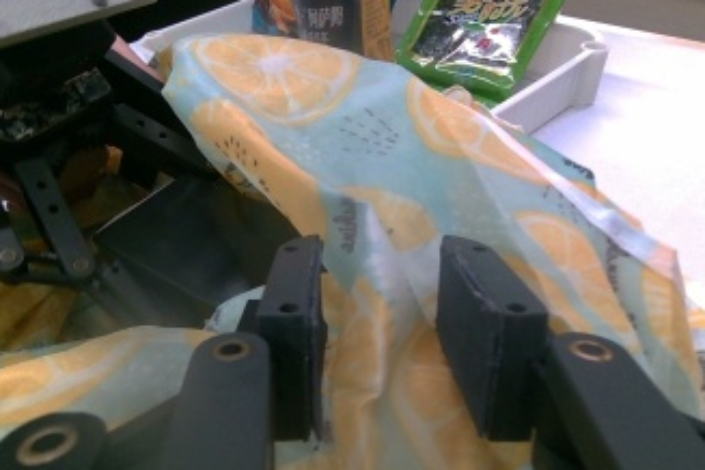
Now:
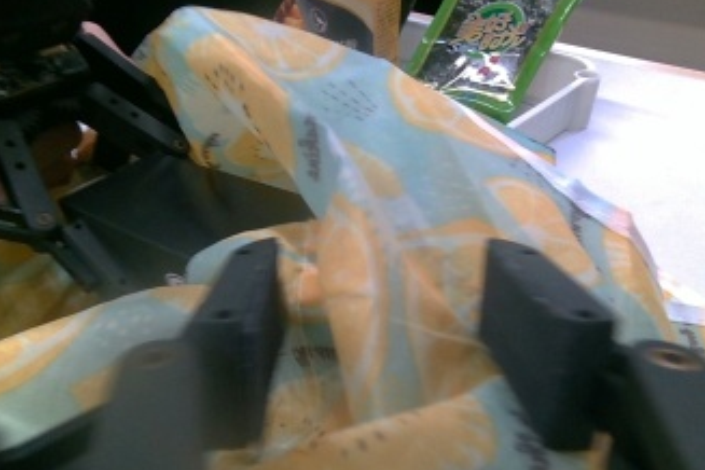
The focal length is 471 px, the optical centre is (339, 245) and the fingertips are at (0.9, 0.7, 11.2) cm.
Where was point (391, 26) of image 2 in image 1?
out of view
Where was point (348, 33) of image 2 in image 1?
[333, 0]
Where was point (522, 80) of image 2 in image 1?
[524, 53]
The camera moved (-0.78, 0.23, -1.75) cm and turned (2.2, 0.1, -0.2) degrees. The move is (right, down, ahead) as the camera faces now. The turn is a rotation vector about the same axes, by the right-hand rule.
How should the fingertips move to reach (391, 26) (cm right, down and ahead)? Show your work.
Same point in image 1: out of view, so can't triangulate
Depth by eye ≈ 25.9 cm
Right of the camera = (x - centre x) · depth / focal length = (391 - 339) · 25.9 / 471 = 2.9 cm
Down from the camera = (y - centre y) · depth / focal length = (26 - 245) · 25.9 / 471 = -12.0 cm
From the fingertips = (right, down, depth) - fingertips = (2.9, -12.0, 25.9) - (0.9, 0.7, 11.2) = (2.0, -12.7, 14.7) cm
Between the fingers? no
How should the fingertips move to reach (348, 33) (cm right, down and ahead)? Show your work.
Same point in image 1: (333, 0)
Lens distortion: small
Without the rotation = (333, 0) rotated by (-2.2, -0.1, 0.2) degrees = (333, 23)
Disparity in x = 333 - 348 = -15 px
Pixels from centre = 333 - 339 = -6 px
Depth = (focal length · move right - pixels from centre · move ahead) / disparity = (471 · (-0.78) - (-6) · (-1.75)) / (-15) = (-367.38 - 10.5) / (-15) = -377.88 / (-15) = 25.2 cm
Right of the camera = (x - centre x) · depth / focal length = (348 - 339) · 25.2 / 471 = 0.5 cm
Down from the camera = (y - centre y) · depth / focal length = (33 - 245) · 25.2 / 471 = -11.3 cm
From the fingertips = (right, down, depth) - fingertips = (0.5, -11.3, 25.2) - (0.9, 0.7, 11.2) = (-0.4, -12.0, 14.0) cm
Between the fingers? no
